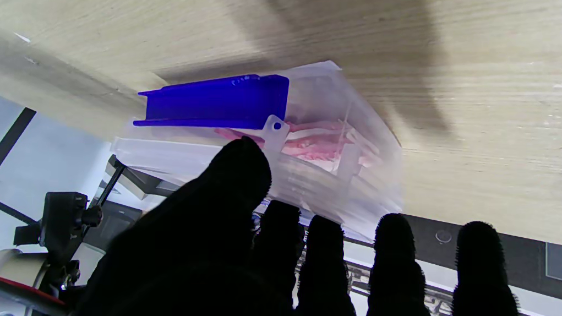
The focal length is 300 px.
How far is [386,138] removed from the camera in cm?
18.7

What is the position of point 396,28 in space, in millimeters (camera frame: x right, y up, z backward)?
(45, 51, -113)

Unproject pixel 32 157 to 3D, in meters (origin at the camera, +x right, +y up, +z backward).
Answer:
(-0.734, 0.002, -0.941)

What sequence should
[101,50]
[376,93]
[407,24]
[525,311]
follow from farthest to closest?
[525,311]
[101,50]
[376,93]
[407,24]

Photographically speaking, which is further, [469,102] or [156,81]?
[156,81]

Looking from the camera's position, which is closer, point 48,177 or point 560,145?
point 560,145

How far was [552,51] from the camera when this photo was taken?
9.6 centimetres

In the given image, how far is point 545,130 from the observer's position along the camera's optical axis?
0.450 feet

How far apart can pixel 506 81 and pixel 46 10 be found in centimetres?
26.9

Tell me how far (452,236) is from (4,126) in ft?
3.792

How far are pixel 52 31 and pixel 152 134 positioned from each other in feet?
0.360

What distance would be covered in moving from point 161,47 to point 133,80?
0.289 feet

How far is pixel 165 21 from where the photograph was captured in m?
0.166

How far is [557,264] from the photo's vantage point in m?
0.370

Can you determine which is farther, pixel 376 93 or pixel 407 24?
pixel 376 93

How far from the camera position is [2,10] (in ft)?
0.745

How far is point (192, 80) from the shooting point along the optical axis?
0.225 metres

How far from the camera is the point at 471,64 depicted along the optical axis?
11.5cm

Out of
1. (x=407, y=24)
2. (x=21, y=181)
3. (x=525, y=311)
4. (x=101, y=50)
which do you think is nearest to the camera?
(x=407, y=24)

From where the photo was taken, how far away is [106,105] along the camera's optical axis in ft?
1.250

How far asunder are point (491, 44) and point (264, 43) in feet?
0.327

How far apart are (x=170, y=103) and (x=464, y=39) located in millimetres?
178

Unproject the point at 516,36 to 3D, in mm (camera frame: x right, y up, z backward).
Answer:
(82, 42, -97)
